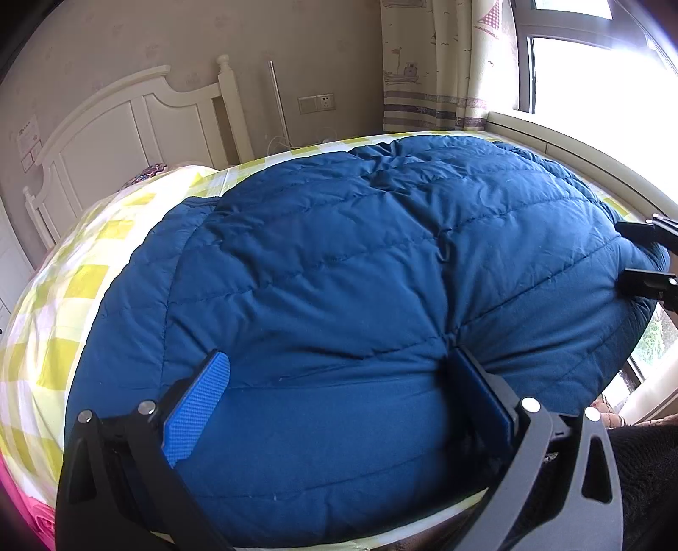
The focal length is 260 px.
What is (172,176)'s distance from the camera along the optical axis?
41.3 cm

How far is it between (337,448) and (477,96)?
2.597ft

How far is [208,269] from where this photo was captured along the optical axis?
5.47 inches

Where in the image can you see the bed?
(85, 288)

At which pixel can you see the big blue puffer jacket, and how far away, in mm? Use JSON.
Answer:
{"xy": [339, 276], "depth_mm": 123}

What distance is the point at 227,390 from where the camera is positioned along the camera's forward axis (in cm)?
9.8

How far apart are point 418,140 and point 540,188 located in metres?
0.153

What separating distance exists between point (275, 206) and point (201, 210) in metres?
0.109

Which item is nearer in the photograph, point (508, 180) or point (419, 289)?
point (419, 289)

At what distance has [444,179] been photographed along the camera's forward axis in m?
0.155

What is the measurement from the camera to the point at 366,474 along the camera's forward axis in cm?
7.2

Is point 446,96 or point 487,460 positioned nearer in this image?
point 487,460

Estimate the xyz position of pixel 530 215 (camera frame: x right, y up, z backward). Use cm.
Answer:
(11.8, 3.9, -12.5)

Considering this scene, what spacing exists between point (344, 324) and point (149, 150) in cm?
130.2

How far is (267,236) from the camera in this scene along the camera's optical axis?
5.81 inches

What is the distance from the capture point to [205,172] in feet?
1.593

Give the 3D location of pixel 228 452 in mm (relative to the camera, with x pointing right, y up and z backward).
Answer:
(-42, -66, -77)

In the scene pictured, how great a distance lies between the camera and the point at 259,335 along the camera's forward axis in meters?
0.111

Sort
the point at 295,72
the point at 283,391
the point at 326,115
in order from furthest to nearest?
the point at 326,115 → the point at 295,72 → the point at 283,391
